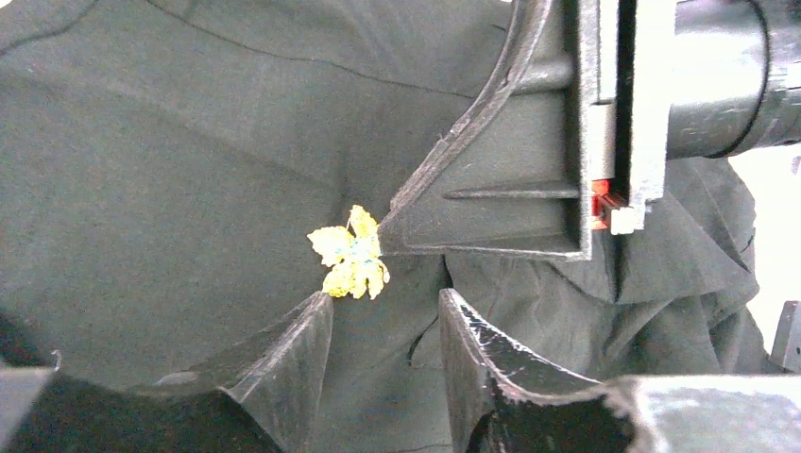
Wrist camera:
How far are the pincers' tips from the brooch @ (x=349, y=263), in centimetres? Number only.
3.8
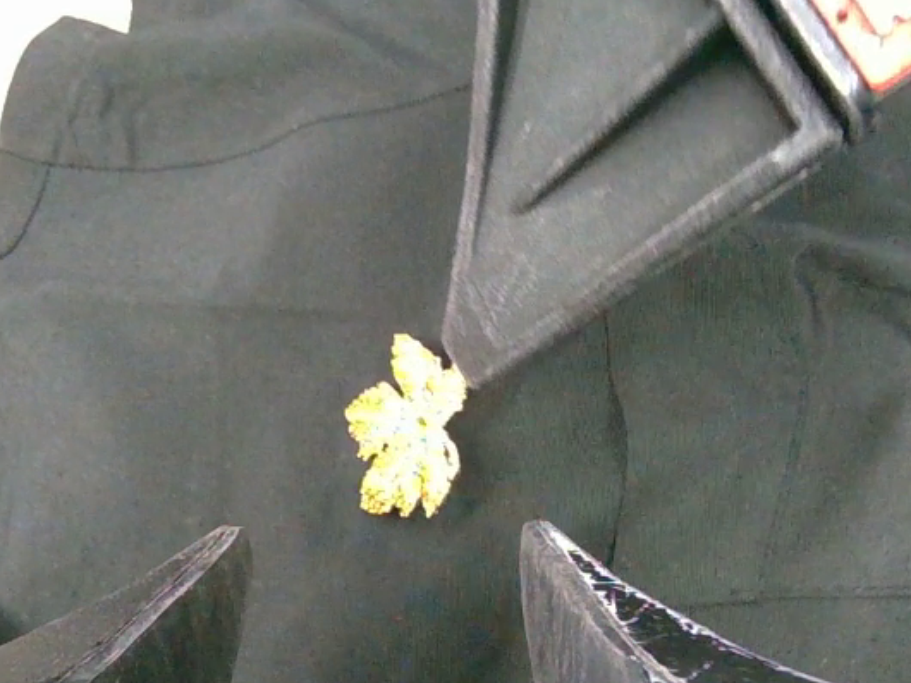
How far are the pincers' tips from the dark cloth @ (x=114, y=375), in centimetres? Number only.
9.3
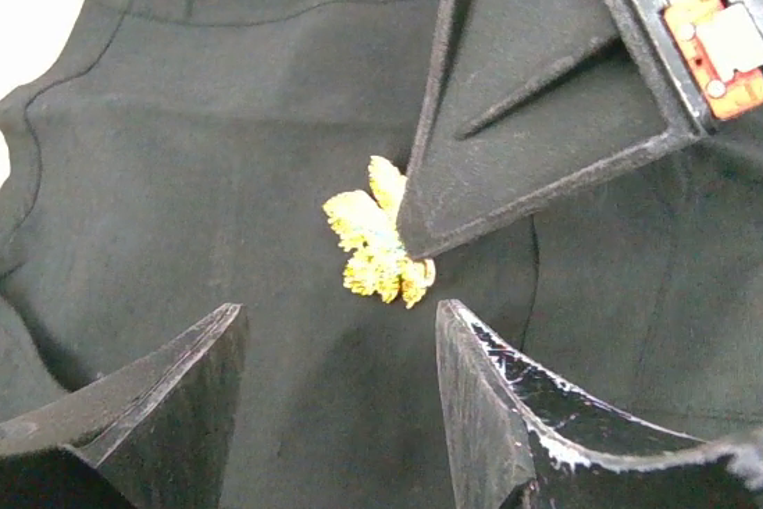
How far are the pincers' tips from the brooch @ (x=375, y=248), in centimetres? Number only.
3.6
